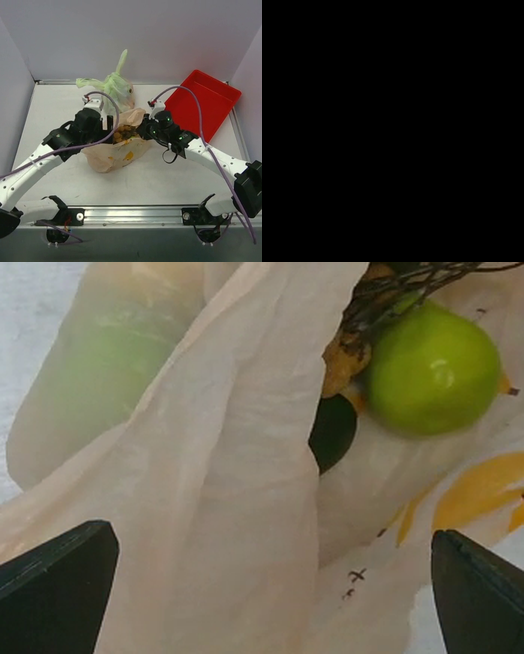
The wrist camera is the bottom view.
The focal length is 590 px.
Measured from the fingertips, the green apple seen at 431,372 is 18 centimeters away.
